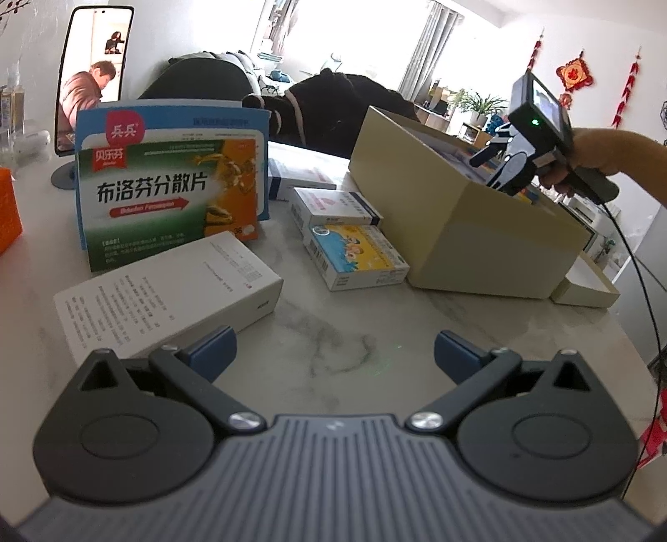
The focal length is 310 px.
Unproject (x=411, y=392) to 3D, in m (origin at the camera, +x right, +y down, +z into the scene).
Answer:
(0.051, 0.092, 0.195)

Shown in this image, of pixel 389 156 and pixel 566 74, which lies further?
pixel 566 74

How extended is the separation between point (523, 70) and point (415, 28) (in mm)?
1980

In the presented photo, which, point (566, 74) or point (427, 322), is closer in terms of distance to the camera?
point (427, 322)

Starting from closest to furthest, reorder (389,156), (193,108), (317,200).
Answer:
(193,108) < (317,200) < (389,156)

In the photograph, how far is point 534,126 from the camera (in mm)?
246

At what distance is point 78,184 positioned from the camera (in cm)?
16.1

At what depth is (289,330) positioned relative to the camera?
0.683ft

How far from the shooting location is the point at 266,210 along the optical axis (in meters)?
0.285

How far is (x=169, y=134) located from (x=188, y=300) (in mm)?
135

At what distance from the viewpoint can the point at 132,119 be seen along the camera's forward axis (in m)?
0.179

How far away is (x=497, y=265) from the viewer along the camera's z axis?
29.1 centimetres

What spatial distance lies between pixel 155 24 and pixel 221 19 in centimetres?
108.6

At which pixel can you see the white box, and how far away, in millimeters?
(167, 292), 156 millimeters

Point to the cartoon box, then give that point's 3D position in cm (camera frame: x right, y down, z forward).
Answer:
(359,254), at (1.9, -0.3, 26.8)

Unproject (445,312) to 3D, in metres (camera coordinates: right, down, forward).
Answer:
(0.102, 0.051, 0.279)

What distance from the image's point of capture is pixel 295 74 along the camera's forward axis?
403.8 cm

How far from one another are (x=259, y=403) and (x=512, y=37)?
4.391 metres

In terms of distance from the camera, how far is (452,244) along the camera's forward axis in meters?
0.261
